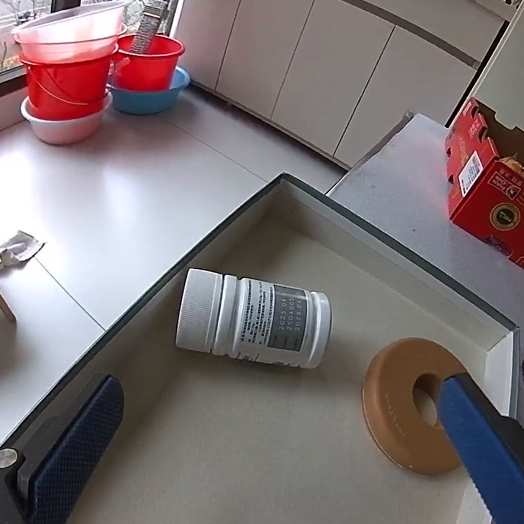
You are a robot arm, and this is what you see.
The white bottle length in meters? 0.069m
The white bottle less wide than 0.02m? No
